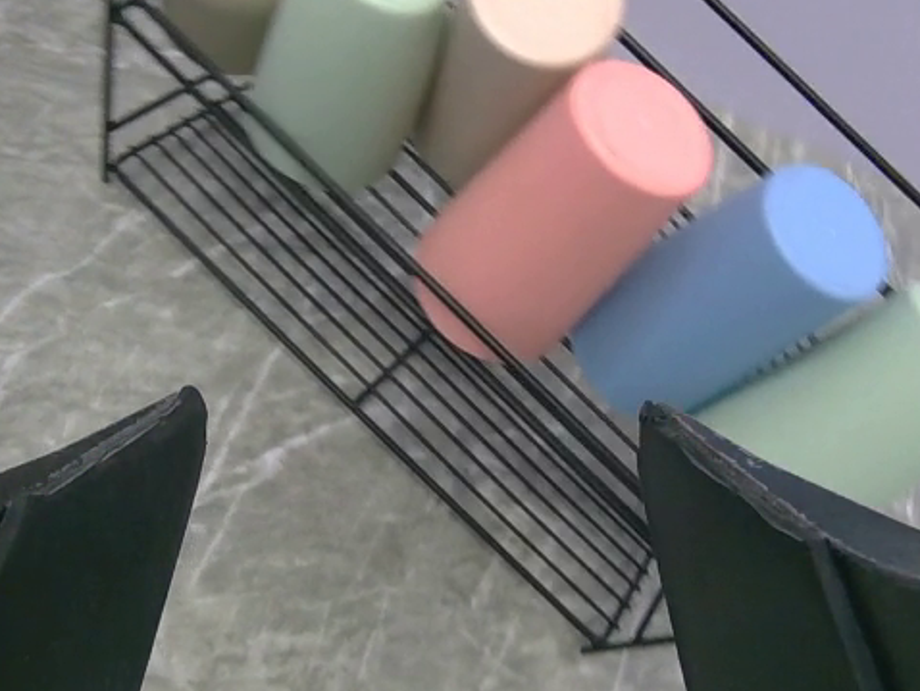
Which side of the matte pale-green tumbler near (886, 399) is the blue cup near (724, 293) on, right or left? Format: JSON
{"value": "left"}
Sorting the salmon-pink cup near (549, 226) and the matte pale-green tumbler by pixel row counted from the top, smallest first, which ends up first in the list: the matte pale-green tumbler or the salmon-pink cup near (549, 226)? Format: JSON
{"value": "the salmon-pink cup"}
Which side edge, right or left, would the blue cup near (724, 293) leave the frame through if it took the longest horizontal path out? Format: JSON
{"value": "left"}
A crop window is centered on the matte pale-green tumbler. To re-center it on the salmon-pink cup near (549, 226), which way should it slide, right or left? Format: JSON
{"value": "left"}
